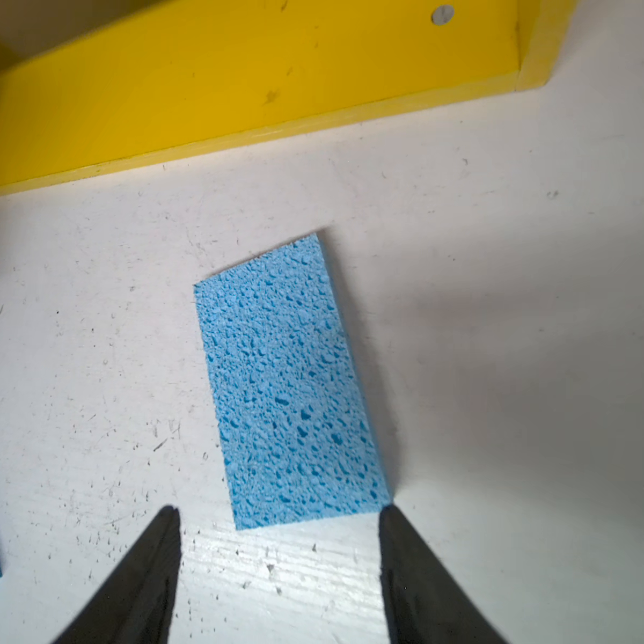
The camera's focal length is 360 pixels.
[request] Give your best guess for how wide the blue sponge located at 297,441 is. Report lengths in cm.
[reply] 7.3
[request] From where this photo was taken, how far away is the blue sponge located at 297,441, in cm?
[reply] 16.6
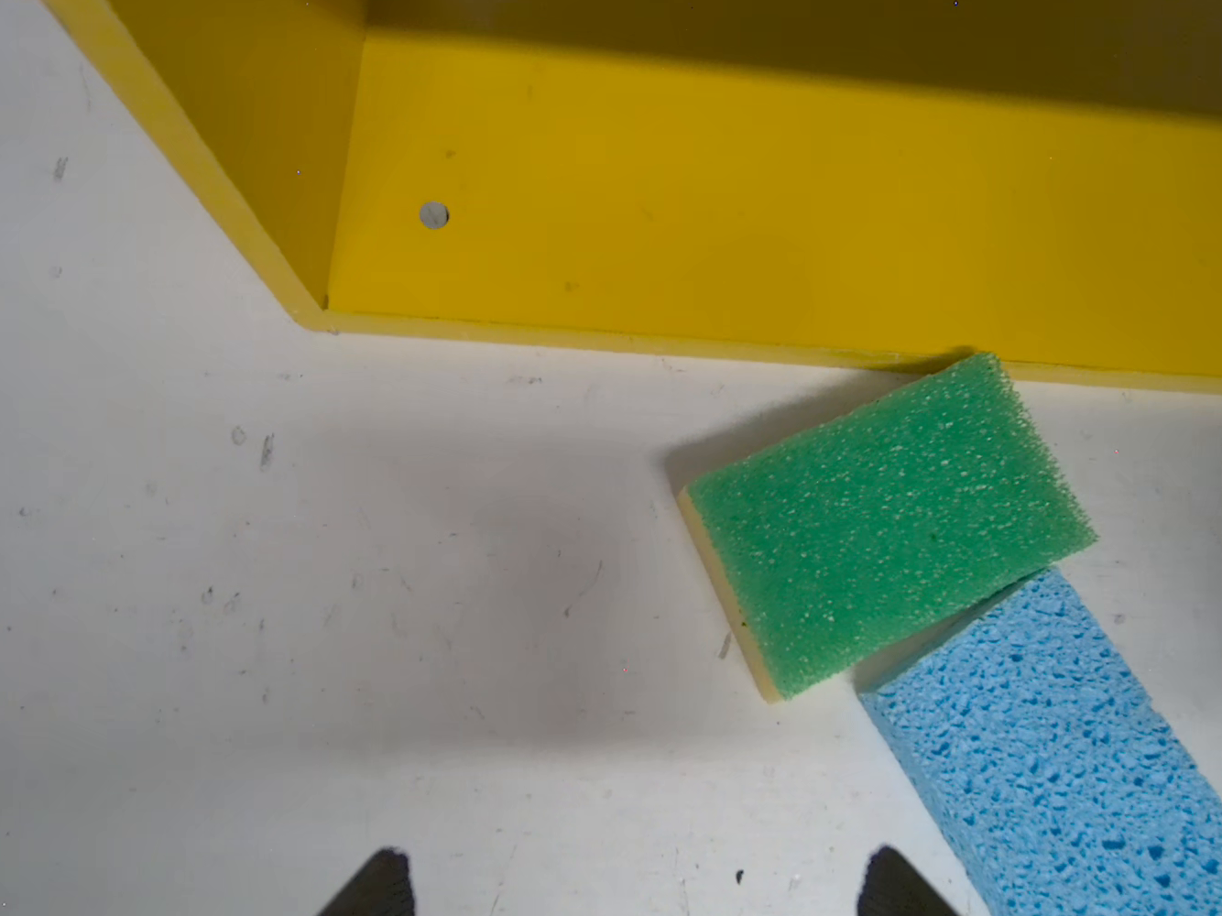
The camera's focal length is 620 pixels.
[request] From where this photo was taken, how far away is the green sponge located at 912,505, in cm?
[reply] 19.3
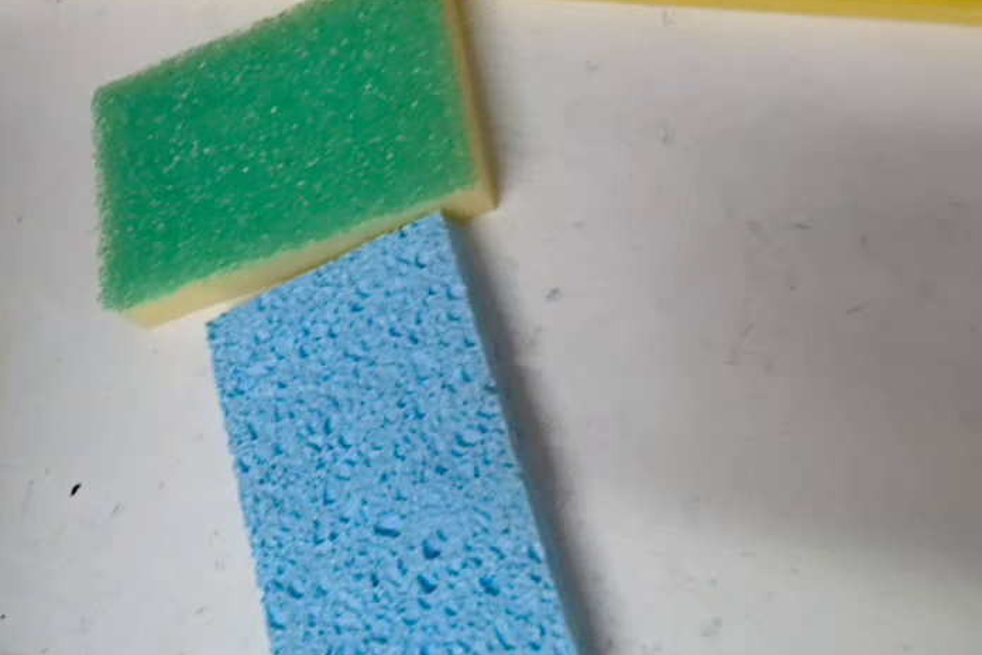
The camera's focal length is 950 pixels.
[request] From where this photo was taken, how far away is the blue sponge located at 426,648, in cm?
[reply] 22.5
